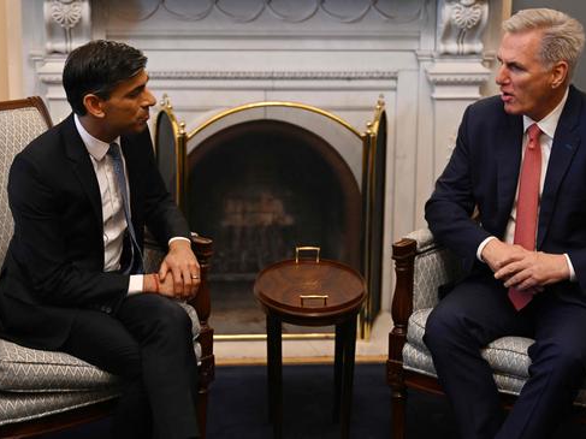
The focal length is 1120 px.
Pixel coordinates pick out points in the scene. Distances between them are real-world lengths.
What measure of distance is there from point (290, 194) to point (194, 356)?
52.9 inches

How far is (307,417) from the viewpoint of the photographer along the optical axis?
11.0ft

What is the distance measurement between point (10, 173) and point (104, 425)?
36.4 inches

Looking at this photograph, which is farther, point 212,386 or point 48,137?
point 212,386

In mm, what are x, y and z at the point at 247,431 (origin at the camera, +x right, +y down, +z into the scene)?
(-133, 614, 3255)

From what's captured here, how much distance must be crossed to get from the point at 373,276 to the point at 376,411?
65 centimetres

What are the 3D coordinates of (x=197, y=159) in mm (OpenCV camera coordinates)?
(-330, -209, 3899)

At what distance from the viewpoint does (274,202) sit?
399 cm

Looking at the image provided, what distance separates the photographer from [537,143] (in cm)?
289

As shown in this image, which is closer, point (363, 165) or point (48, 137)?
point (48, 137)

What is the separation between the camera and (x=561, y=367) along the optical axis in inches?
102

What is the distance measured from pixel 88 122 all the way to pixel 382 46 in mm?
1495

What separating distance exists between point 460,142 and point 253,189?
3.70ft

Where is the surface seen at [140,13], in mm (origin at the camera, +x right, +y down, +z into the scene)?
(-524, -705, 3843)

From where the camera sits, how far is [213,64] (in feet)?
12.8

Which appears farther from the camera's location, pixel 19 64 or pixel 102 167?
pixel 19 64

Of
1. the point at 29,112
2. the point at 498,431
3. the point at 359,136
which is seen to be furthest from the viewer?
the point at 359,136

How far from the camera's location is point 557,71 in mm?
2825

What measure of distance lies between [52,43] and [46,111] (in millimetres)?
664

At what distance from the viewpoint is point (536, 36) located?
9.19 ft

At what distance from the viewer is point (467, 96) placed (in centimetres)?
392

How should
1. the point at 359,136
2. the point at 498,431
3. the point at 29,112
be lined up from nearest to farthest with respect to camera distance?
the point at 498,431
the point at 29,112
the point at 359,136

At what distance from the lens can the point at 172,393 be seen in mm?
2583
